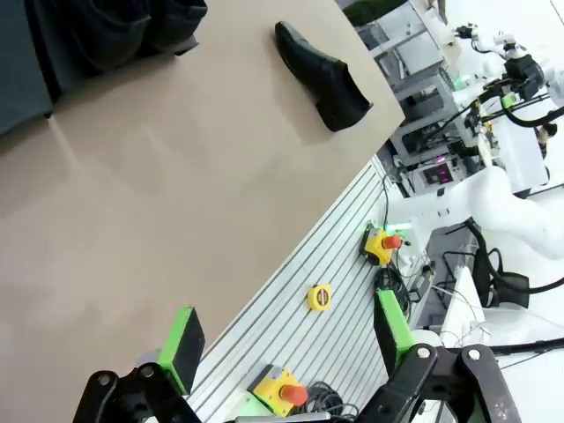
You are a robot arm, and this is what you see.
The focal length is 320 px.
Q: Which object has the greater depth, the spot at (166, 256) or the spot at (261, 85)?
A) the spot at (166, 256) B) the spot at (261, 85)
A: B
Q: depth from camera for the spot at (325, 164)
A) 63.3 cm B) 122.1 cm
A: A
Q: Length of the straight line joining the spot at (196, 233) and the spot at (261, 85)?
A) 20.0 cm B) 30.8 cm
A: B
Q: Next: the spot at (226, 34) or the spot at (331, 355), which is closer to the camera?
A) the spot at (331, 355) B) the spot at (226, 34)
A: B
